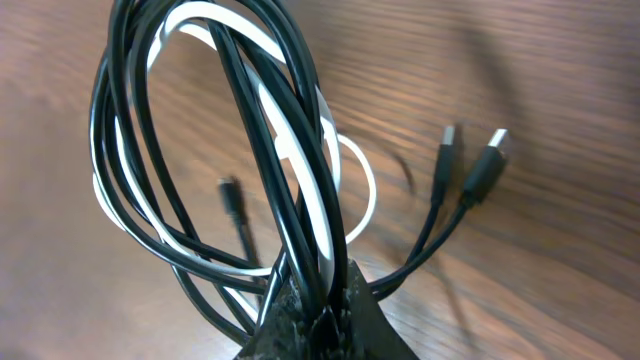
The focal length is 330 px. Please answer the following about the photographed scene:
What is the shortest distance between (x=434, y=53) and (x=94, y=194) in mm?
292

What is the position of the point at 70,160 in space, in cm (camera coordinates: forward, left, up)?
(30.2, 23.2, 1.7)

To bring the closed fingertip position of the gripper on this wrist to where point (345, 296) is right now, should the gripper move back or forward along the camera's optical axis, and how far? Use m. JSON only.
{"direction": "back", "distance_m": 0.021}

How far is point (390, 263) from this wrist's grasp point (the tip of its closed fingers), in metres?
0.10

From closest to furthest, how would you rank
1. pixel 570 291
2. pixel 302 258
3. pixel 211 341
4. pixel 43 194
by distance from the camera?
pixel 302 258 < pixel 570 291 < pixel 211 341 < pixel 43 194

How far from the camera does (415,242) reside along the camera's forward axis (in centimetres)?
17.8

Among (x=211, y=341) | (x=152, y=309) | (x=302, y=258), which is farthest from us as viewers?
(x=152, y=309)

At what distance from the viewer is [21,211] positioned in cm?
31.3

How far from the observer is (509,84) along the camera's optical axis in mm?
177

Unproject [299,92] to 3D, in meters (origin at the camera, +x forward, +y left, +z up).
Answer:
(0.083, 0.004, 0.022)

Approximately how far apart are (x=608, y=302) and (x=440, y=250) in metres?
0.07

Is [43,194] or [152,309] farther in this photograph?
[43,194]

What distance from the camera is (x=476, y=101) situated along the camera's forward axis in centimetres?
18.2

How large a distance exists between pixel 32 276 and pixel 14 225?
0.06 m

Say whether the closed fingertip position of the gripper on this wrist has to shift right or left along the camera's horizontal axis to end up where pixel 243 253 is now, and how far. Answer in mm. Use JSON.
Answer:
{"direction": "left", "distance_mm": 48}

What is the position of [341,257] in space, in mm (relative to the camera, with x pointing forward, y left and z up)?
(84, -6, -20)

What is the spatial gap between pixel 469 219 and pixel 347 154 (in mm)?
79

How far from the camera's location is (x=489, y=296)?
0.525 feet

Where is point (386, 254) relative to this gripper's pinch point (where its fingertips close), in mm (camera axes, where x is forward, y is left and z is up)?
(87, -39, -8)

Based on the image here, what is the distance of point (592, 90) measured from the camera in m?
0.16

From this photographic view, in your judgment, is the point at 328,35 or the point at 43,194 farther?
the point at 43,194

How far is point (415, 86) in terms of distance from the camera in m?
0.20

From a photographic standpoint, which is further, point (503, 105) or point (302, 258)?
point (503, 105)

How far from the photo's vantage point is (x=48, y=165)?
0.31m

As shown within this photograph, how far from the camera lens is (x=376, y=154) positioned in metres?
0.20

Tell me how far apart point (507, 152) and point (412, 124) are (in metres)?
0.05

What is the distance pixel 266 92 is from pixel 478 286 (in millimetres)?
146
